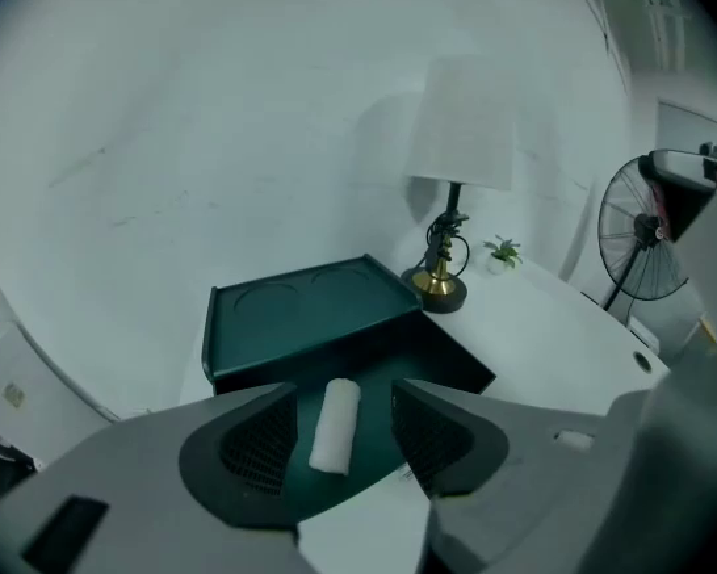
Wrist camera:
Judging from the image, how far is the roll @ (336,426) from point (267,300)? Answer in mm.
171 mm
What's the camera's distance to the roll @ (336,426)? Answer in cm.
15.7 cm
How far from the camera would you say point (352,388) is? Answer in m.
0.191 m
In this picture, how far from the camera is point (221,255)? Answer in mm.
287 mm
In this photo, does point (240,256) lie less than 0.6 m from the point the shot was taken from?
yes
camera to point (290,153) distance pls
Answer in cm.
24.7 cm
